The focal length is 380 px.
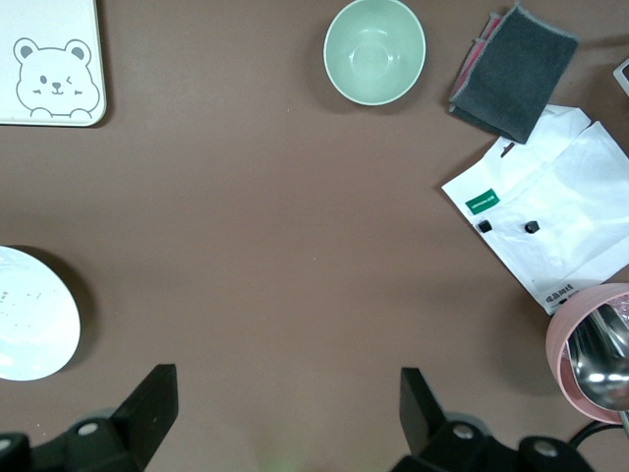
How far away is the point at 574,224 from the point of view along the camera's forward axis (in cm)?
54.2

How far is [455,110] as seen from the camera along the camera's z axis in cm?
50.7

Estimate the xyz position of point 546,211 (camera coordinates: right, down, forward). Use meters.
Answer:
(0.328, -0.037, 0.539)

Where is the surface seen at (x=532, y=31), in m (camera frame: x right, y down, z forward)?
(0.274, -0.262, 0.480)

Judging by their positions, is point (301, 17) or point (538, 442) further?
point (301, 17)

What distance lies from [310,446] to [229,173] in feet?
1.57

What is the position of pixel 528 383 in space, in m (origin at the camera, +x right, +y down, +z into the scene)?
(0.342, 0.235, 0.610)

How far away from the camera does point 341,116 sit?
0.52 m

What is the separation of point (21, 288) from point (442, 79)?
27.66 inches

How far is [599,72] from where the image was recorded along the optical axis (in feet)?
1.63

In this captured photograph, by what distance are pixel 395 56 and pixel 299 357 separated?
46.3 cm

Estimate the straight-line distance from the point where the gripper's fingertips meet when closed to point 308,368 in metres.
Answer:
0.48

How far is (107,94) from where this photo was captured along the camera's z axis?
20.62 inches

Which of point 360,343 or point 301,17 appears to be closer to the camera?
point 301,17

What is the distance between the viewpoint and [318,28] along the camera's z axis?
1.623ft

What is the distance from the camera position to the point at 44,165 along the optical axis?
551mm

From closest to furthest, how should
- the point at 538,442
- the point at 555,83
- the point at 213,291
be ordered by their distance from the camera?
the point at 538,442 → the point at 555,83 → the point at 213,291

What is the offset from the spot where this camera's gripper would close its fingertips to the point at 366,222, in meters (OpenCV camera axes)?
(0.082, -0.081, 0.392)

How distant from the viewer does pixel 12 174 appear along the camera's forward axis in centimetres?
55.6

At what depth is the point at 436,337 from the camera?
23.47 inches

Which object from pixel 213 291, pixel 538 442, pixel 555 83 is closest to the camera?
pixel 538 442

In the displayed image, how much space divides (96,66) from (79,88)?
0.04m

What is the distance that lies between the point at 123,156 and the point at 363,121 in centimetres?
34.5

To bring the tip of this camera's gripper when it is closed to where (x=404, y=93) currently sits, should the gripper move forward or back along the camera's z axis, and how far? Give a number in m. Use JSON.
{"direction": "forward", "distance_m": 0.303}

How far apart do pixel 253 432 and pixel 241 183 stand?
0.42 metres

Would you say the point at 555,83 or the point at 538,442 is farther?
the point at 555,83

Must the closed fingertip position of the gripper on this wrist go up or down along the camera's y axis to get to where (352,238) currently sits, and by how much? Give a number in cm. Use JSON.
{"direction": "up", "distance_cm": 5.8}
